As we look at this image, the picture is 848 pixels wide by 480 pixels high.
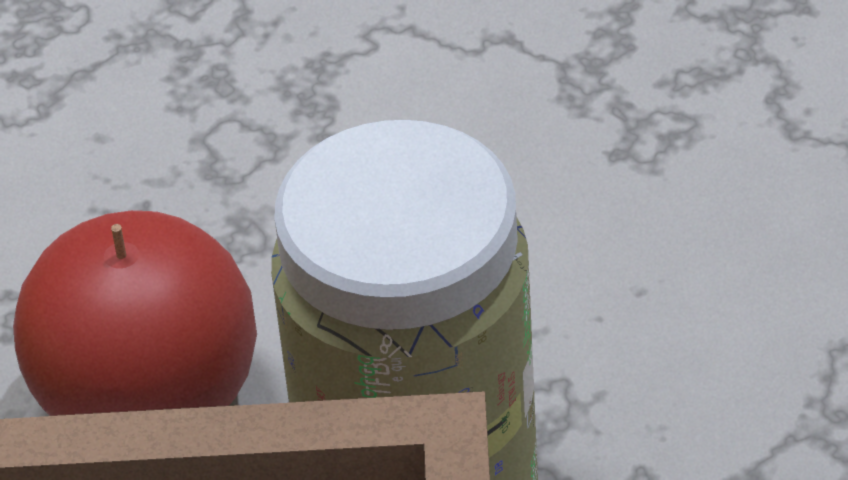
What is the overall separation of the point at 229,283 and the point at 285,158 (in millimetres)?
99

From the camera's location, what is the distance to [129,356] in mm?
758

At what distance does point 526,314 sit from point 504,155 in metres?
0.153

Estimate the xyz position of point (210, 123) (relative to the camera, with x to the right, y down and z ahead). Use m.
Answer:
(-0.061, -0.033, 0.878)

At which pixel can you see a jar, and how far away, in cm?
[408,278], 68.3 cm

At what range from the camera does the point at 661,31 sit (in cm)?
89.4

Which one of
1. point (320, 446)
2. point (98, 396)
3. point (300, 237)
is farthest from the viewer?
point (98, 396)

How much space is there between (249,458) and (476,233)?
82 millimetres

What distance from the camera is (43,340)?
766mm

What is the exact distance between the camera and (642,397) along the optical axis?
802 millimetres

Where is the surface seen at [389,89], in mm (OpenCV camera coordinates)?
(-10, -43, 883)

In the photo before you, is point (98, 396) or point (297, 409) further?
point (98, 396)

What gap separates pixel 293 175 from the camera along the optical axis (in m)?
0.706

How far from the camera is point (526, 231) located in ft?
2.767

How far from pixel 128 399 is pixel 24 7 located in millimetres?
193

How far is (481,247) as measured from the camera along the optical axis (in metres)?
0.688

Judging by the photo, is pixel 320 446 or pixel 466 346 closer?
pixel 320 446

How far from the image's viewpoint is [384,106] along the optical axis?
0.879 metres
